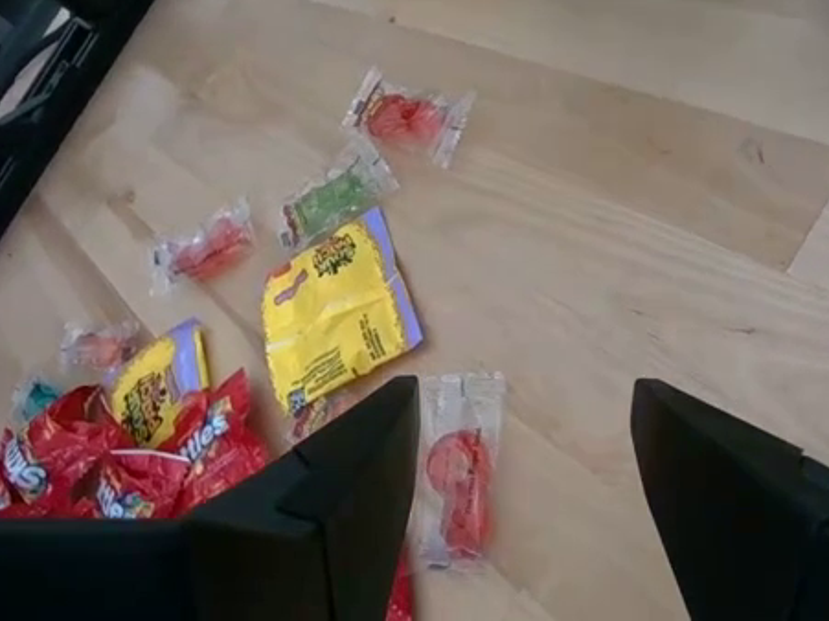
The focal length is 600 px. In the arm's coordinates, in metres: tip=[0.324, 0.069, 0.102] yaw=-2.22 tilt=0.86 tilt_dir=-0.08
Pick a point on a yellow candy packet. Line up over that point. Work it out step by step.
Yellow candy packet: at (342, 326)
Spot straight below the gripper: (678, 442)
Error right in the image ≈ -0.139 m
Error up in the image ≈ 0.056 m
Image right, in the arm's axes = (cos(yaw), sin(yaw)) = (cos(-2.22), sin(-2.22)) = (-0.605, -0.797)
Image up, in the arm's axes = (-sin(yaw), cos(yaw)) = (0.797, -0.605)
Move = error right * image right + error up * image up = -0.139 * (-0.605, -0.797) + 0.056 * (0.797, -0.605) = (0.129, 0.077) m
New position = tip + move = (0.324, 0.069) + (0.129, 0.077) = (0.453, 0.146) m
Length of the move = sqrt(0.129^2 + 0.077^2) = 0.150 m
Already lined up (within 0.02 m)? 0.150 >= 0.02, so no
